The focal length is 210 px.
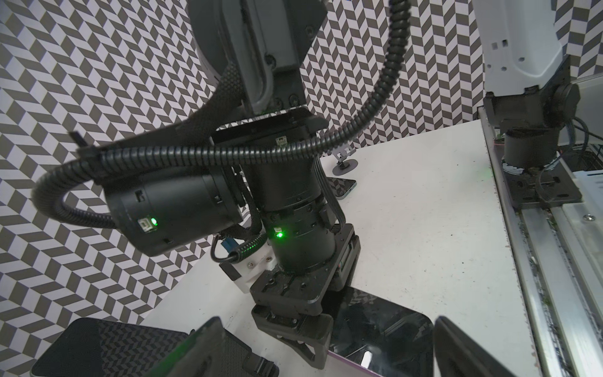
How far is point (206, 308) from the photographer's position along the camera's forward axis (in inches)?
17.09

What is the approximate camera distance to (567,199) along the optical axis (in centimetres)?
28.2

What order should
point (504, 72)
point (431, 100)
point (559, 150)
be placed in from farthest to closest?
point (431, 100) → point (559, 150) → point (504, 72)

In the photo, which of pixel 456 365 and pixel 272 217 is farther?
pixel 272 217

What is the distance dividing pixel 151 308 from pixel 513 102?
833 millimetres

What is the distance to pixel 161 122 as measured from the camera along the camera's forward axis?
579mm

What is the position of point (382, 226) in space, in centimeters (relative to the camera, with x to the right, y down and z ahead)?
(11.2, 3.6, 39.7)

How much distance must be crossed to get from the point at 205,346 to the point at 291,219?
0.091 metres

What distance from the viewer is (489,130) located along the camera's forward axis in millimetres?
486

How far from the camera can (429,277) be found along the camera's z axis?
0.948ft

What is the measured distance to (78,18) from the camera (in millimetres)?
460

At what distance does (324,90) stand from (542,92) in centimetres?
58.6

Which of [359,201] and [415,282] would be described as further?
[359,201]

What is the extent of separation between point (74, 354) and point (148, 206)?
32.0 centimetres

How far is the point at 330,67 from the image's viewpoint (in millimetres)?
672

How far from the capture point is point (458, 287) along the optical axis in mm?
265

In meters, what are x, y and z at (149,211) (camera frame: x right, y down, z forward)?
(-0.098, 0.003, 0.118)

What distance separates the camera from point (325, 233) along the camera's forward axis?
175 mm

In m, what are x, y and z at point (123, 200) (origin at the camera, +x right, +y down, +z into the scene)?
(-0.108, -0.002, 0.113)

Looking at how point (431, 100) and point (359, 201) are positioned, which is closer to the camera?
point (359, 201)

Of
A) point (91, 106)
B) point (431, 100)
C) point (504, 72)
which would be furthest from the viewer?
point (431, 100)

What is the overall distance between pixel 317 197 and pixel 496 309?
233mm

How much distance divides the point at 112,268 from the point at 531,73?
0.819m
